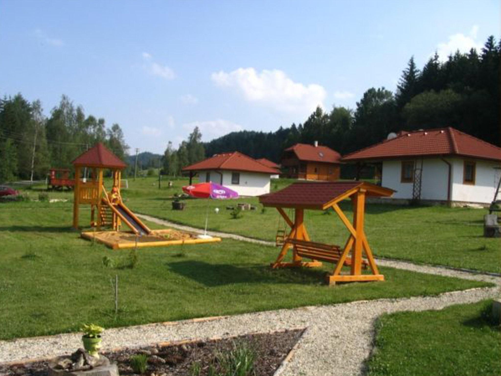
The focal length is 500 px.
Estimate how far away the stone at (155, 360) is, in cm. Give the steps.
Opposite edges: (148, 359), (165, 360)
Real size ≈ 18.9 cm
Size in the image = √((165 - 148)² + (360 - 359)²) = 17 px
Distance = focal length × real size / size in the image = 500 × 18.9 / 17 = 555.9 cm
